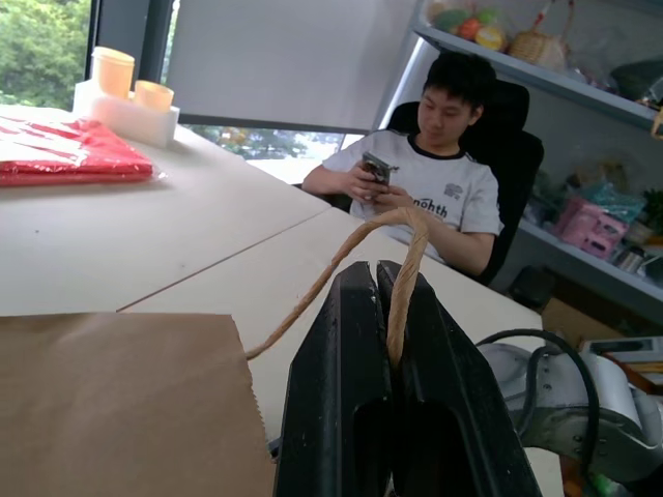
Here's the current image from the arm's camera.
Please tell me the depth of the spot at (365, 295) as seen from the camera.
A. 27 mm B. 75 mm C. 45 mm
B
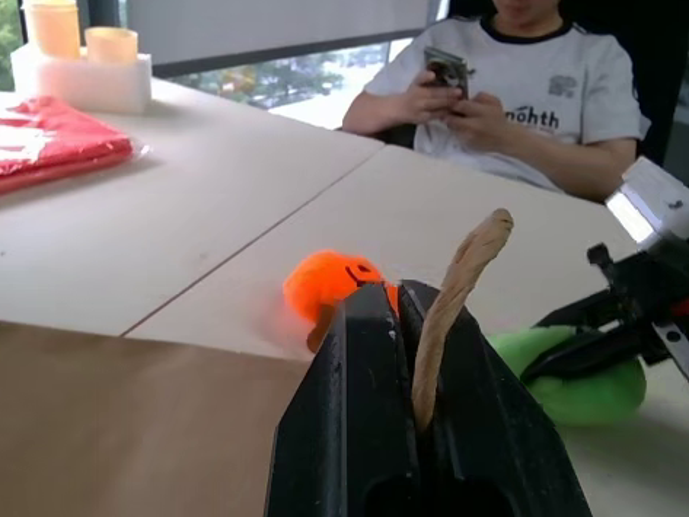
Please tell me the depth of the spot at (443, 393) as seen from the camera.
A. 32 mm B. 8 mm C. 64 mm D. 16 mm
C
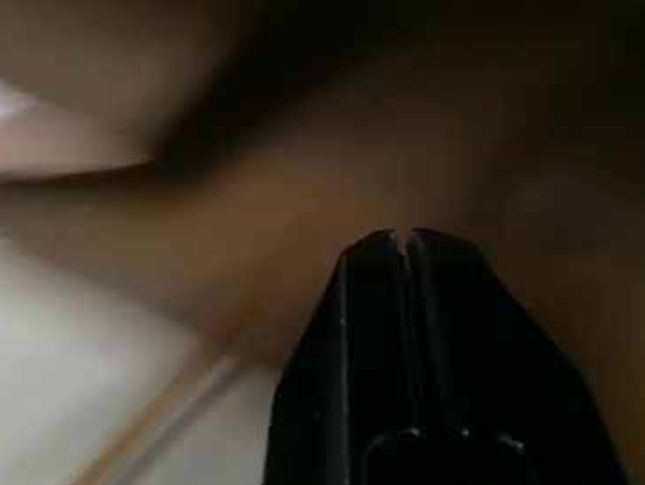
Please tell me the depth of the spot at (506, 300) as seen from the camera.
A. 213 mm B. 79 mm C. 129 mm
B
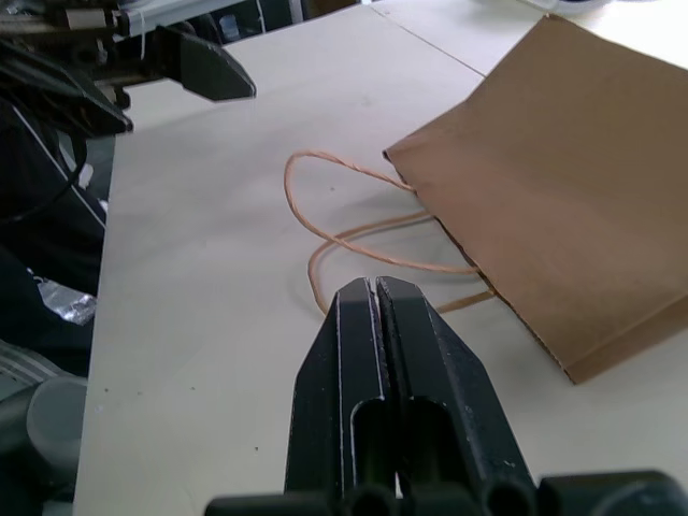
Please tell me the depth of the spot at (613, 381) as seen from the camera.
A. 1864 mm B. 867 mm C. 187 mm D. 403 mm
C
